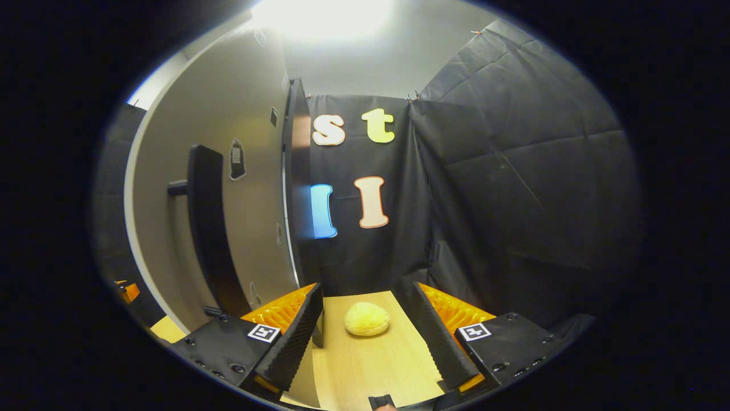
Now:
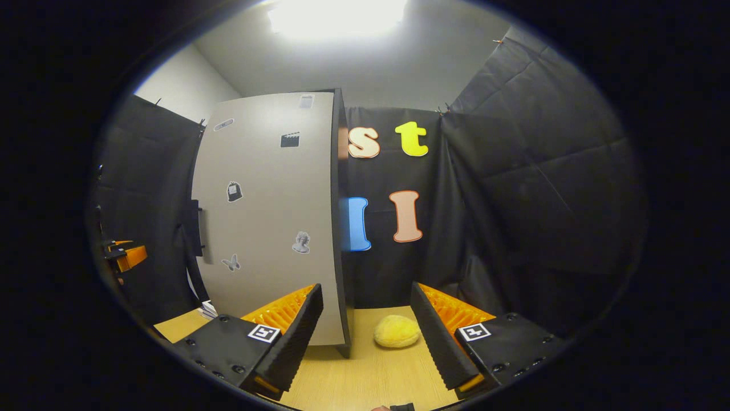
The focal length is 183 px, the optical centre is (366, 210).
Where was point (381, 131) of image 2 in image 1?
[347, 118]
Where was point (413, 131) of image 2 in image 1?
[380, 117]
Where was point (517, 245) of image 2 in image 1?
[484, 230]
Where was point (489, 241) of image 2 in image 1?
[456, 227]
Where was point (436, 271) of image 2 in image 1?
[404, 257]
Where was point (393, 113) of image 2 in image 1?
[360, 100]
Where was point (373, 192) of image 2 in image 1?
[337, 178]
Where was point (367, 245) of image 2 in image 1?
[333, 232]
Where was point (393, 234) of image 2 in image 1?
[359, 220]
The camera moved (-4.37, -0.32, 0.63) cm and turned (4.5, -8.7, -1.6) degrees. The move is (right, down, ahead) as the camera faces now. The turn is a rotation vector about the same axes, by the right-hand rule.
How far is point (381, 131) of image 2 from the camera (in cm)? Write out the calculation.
In image 1: (347, 118)
Lens distortion: too large to triangulate
Depth by eye ~ 115.1 cm
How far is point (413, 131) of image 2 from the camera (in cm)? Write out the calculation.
In image 1: (380, 117)
Lens distortion: too large to triangulate
Depth by eye ~ 118.4 cm
